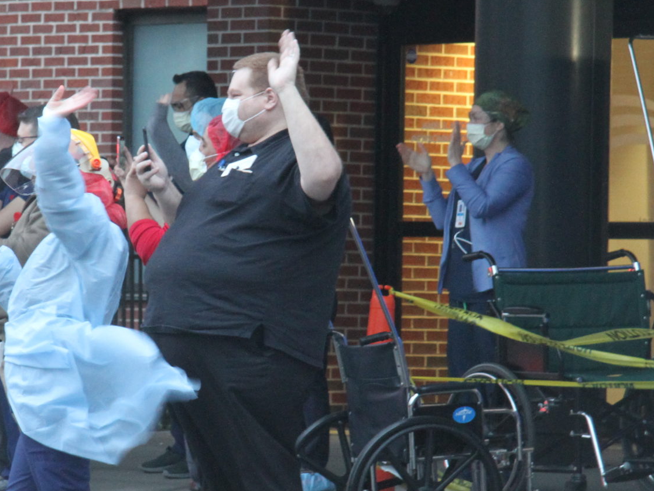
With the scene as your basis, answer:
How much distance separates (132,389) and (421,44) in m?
15.8

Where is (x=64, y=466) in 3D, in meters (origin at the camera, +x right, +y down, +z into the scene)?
(-0.83, 0.70, 12.75)

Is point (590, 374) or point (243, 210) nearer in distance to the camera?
point (243, 210)

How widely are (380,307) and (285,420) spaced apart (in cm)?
384

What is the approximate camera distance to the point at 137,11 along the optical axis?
110 feet

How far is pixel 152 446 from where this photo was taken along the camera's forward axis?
25.9 meters

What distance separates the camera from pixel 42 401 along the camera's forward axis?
1260 centimetres

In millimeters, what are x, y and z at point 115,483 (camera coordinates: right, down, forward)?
(-1184, 1334, 22601)

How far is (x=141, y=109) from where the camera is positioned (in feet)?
109

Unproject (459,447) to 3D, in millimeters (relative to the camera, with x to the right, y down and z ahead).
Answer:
(568, 862, 17280)

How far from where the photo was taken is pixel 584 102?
2150 centimetres

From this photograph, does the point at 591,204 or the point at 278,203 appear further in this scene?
the point at 591,204

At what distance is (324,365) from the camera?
46.8ft

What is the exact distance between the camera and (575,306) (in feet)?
61.5

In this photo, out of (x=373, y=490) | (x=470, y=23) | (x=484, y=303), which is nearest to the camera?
(x=373, y=490)

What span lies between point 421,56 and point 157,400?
15.8 meters

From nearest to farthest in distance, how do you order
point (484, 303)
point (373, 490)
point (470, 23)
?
point (373, 490) → point (484, 303) → point (470, 23)

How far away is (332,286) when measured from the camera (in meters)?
14.3

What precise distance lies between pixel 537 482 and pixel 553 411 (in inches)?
49.3

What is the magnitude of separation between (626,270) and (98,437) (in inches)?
266

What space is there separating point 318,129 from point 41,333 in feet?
4.03

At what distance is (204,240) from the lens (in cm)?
1371
